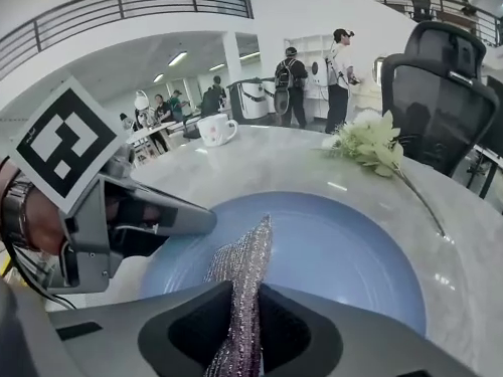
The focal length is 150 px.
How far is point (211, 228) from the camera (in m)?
0.18
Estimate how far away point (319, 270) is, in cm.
14.0
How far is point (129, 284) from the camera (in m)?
0.16
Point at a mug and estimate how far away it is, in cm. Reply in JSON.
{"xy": [212, 127], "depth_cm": 43.9}
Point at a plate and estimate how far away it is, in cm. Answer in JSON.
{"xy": [330, 252], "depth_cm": 14.9}
